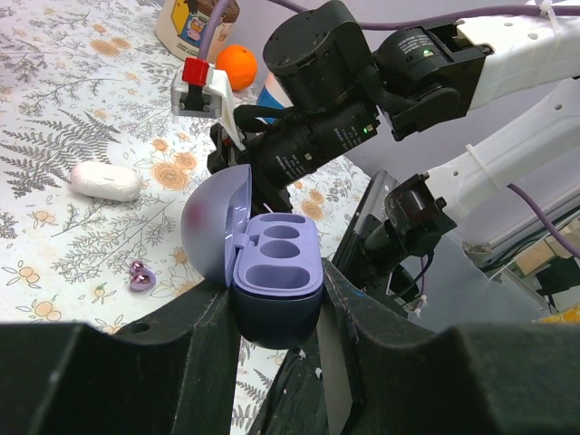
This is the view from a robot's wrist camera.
**Give the 3D distance separating pixel <304, 59> and pixel <304, 63>. Report lengths in mm.**
4

**closer to camera: pixel <304, 59> or pixel <166, 175>?**
pixel <304, 59>

**Tell me the distance between the camera and pixel <307, 26>. Report lengths in mm.**
254

